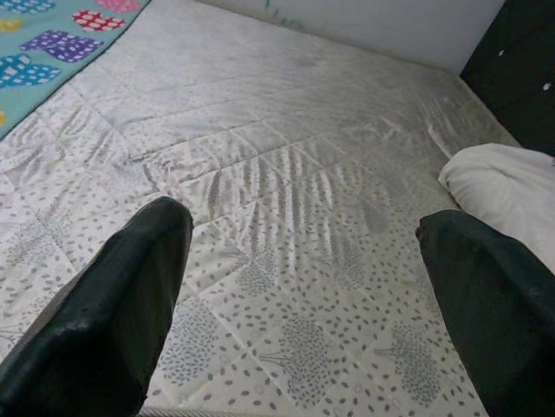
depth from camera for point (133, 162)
24.9 inches, roughly.
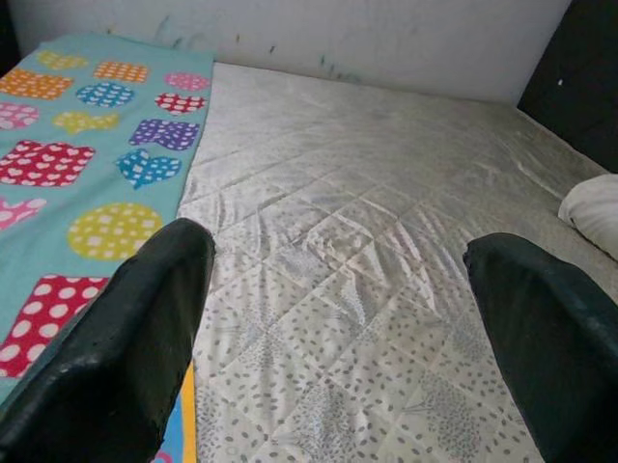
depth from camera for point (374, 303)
23.9 inches, roughly.
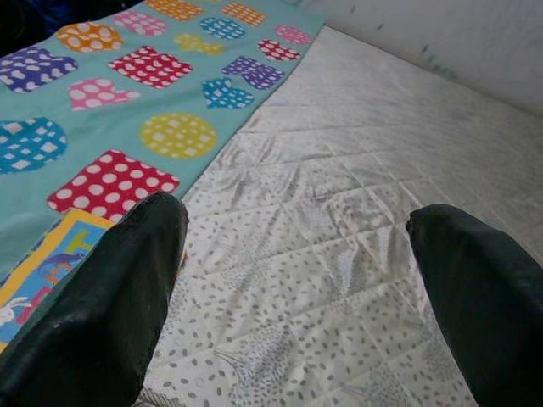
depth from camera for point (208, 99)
29.8 inches, roughly.
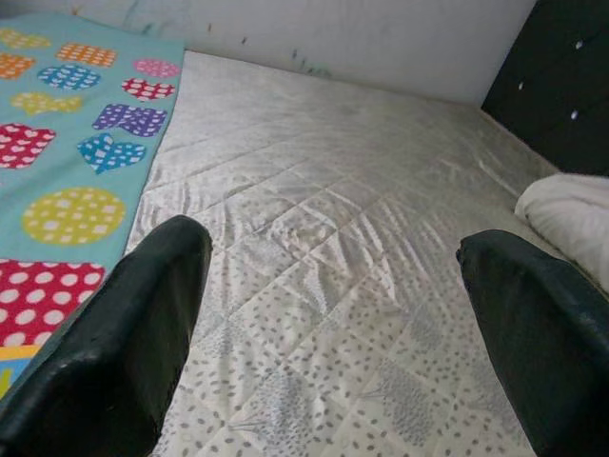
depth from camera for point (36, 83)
34.6 inches, roughly.
